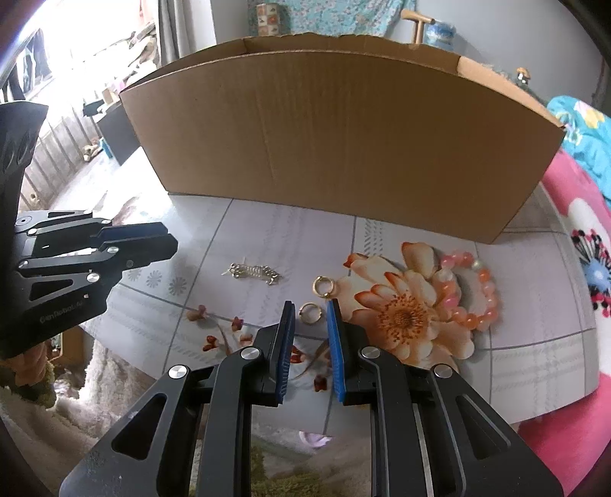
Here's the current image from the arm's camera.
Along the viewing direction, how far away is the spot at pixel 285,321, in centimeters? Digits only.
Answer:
9.8
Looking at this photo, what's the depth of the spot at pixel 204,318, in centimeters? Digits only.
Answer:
12.7
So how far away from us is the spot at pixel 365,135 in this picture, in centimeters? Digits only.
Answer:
10.6
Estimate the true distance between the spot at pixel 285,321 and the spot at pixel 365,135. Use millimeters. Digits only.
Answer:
97
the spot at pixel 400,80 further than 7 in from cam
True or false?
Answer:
False
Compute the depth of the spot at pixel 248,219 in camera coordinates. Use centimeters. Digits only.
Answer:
16.7
